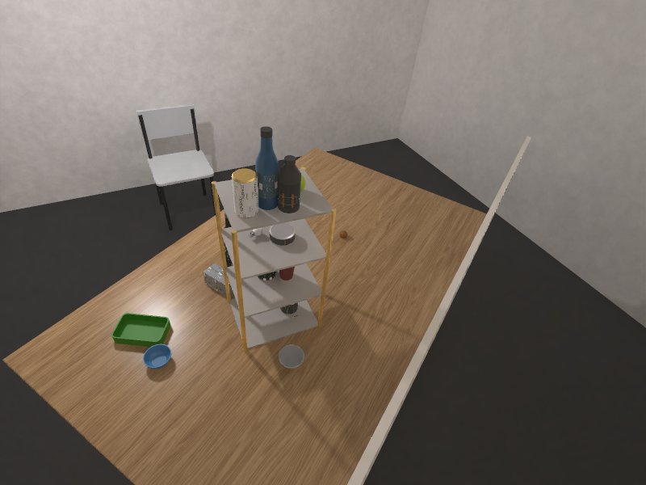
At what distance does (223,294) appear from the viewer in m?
1.566

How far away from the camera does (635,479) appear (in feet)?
6.597

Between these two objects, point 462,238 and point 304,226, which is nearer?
point 304,226

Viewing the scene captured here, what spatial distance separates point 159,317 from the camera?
142.0cm

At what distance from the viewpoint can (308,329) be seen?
147.5 cm

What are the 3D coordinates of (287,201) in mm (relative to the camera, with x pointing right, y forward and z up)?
(-99, 1059, 113)

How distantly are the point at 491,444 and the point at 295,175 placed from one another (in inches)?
76.32

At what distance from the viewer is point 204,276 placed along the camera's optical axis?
1565mm

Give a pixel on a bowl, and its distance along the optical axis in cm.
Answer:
(291, 356), 137.8 cm

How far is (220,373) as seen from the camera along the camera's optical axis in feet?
4.313

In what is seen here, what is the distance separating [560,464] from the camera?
203.8 centimetres

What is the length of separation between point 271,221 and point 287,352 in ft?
1.836

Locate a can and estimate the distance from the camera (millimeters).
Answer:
[245,192], 993 millimeters

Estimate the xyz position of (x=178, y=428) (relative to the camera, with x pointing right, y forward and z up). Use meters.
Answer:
(-0.443, 1.169, -0.569)

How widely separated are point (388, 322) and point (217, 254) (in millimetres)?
816

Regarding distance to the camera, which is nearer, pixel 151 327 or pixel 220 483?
pixel 220 483

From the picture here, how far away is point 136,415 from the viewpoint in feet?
3.896

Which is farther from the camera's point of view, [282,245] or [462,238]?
[462,238]

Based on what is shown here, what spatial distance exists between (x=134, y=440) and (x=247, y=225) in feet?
2.405

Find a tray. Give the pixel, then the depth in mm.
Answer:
[141, 330], 1410 mm
